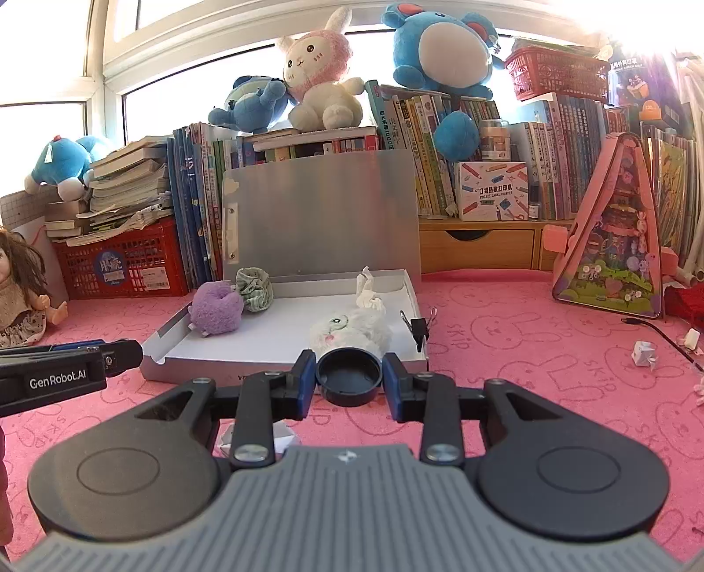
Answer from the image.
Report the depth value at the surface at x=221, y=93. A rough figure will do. 660 mm
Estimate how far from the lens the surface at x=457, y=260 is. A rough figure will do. 510 mm
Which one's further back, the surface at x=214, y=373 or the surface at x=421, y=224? The surface at x=421, y=224
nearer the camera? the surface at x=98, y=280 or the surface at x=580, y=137 The surface at x=580, y=137
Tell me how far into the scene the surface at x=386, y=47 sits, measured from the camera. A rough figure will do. 577 mm
